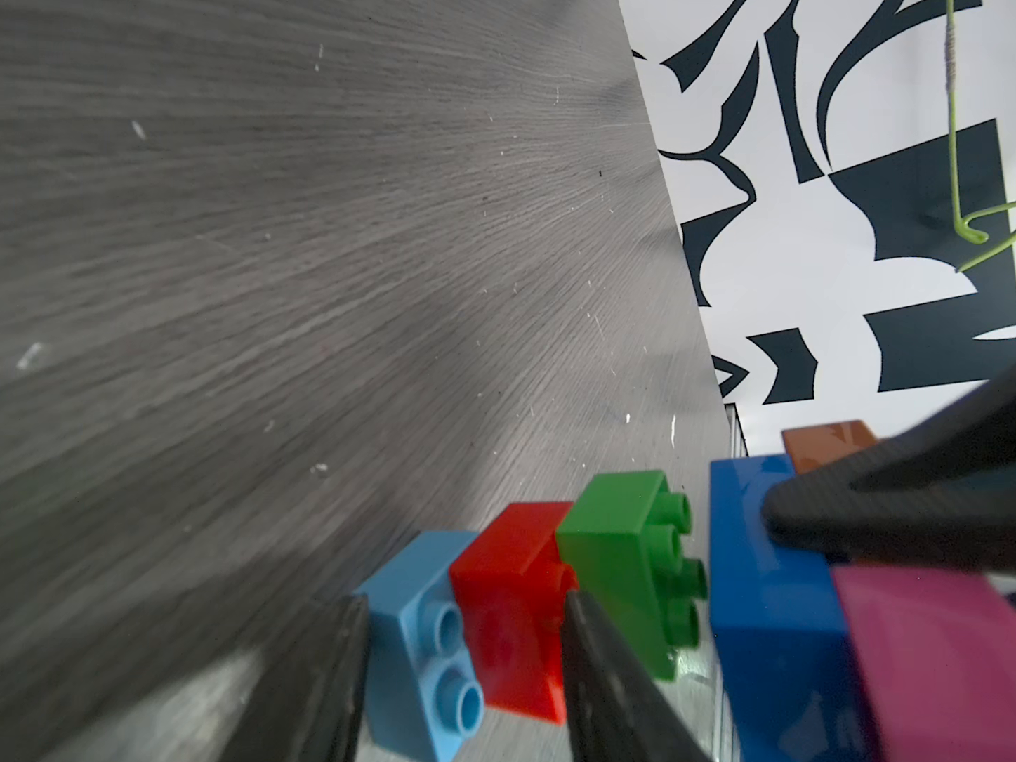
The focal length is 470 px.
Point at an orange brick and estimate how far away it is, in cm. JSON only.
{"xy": [826, 442], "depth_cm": 11.0}
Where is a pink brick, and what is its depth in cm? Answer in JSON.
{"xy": [965, 667], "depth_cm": 5.5}
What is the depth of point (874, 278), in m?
0.520
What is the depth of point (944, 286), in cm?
49.4
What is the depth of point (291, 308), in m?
0.099
